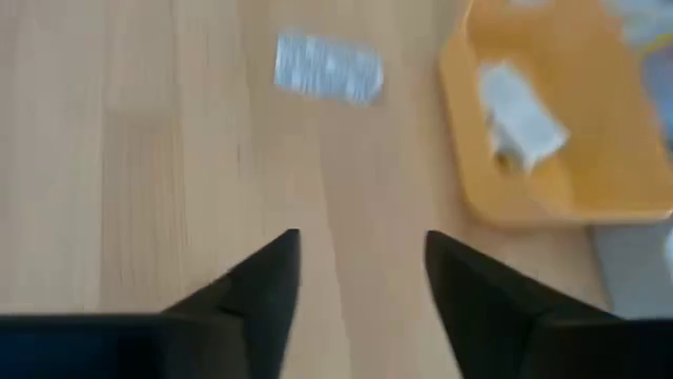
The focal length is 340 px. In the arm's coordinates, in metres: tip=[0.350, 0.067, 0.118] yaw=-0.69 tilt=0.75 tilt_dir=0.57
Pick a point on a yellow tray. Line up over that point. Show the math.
Yellow tray: at (604, 180)
Where the gripper would land: (297, 279)
Error right in the picture ≈ 0.263 m
Error up in the picture ≈ 0.087 m
Picture right, in the arm's axes = (cos(yaw), sin(yaw)) = (cos(-0.69), sin(-0.69)) = (0.771, -0.637)
Picture up, in the arm's axes = (-sin(yaw), cos(yaw)) = (0.637, 0.771)
Move = error right × picture right + error up × picture up = 0.263 × (0.771, -0.637) + 0.087 × (0.637, 0.771) = (0.258, -0.100) m
Target = tip + move = (0.350, 0.067) + (0.258, -0.100) = (0.608, -0.033) m
Distance to move = √(0.258² + (-0.100)²) = 0.277 m
Already lined up (within 0.02 m)? 0.277 ≥ 0.02, so no
